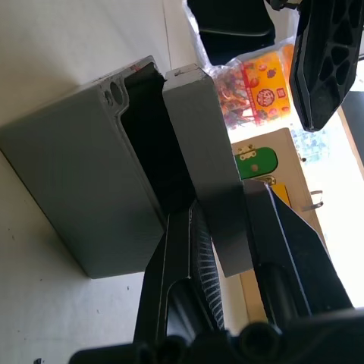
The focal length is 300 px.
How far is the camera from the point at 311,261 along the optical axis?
0.061 m

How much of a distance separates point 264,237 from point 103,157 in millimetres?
52

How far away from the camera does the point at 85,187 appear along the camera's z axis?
94 millimetres

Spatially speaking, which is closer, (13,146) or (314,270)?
(314,270)

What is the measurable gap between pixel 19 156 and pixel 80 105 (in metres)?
0.026

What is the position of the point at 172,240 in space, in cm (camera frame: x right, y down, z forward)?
(-0.2, 1.4, 7.3)

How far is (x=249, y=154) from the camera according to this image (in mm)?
476

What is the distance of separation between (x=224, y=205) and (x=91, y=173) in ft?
0.139

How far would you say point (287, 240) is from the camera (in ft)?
0.213

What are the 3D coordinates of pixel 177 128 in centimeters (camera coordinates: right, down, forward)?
(-0.1, -1.5, 8.2)

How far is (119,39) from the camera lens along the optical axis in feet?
0.688

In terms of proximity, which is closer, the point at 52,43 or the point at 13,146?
the point at 13,146

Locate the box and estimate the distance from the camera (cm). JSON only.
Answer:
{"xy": [76, 174], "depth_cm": 9.2}

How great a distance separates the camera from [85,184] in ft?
0.308

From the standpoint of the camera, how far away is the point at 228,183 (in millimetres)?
88

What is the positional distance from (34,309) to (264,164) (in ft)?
1.385

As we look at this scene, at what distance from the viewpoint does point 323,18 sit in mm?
132

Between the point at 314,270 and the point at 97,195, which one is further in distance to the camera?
the point at 97,195
